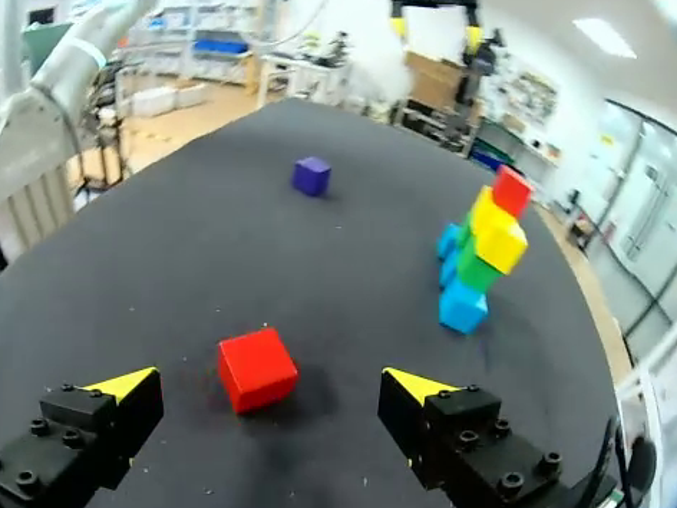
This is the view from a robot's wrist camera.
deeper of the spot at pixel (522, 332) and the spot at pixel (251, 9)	the spot at pixel (251, 9)
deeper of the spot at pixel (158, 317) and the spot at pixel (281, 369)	the spot at pixel (158, 317)
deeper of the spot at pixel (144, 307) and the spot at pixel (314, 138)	the spot at pixel (314, 138)
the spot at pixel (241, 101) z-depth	331.4 centimetres
